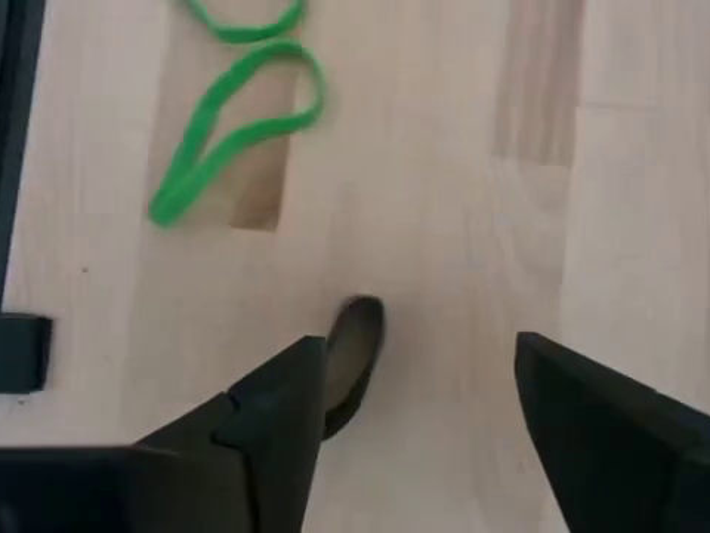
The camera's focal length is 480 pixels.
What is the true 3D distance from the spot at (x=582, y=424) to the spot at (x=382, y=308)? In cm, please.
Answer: 8.7 centimeters.
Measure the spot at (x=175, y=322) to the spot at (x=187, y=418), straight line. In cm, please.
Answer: 10.1 centimeters.
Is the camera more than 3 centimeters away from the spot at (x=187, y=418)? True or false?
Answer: True.
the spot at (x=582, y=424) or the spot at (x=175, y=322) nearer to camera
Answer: The spot at (x=582, y=424).
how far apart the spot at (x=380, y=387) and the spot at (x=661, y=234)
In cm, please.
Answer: 10.5 centimeters.
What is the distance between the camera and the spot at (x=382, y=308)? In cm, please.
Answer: 15.6 centimeters.
